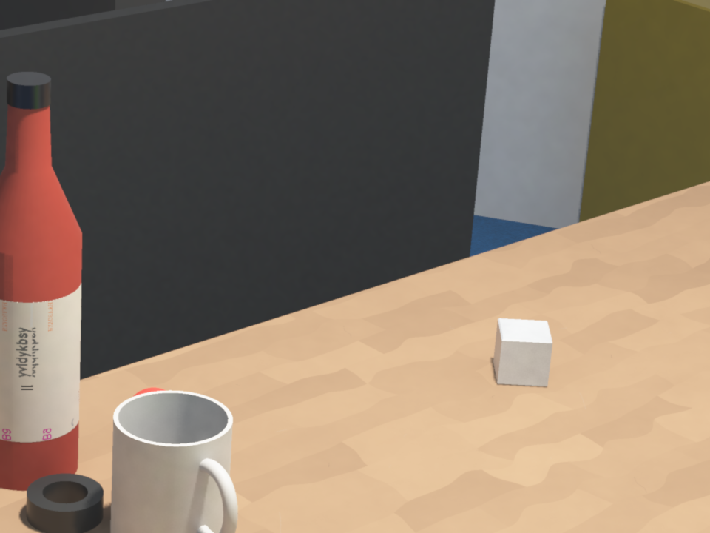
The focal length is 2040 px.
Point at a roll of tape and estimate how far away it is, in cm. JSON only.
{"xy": [64, 503], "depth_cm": 142.7}
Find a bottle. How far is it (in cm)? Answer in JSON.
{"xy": [37, 297], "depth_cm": 141.9}
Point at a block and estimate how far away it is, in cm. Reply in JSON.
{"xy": [522, 352], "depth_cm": 167.9}
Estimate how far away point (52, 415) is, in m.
1.461
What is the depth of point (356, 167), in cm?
230.9
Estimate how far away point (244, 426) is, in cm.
159.3
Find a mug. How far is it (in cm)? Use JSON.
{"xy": [172, 471], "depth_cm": 137.0}
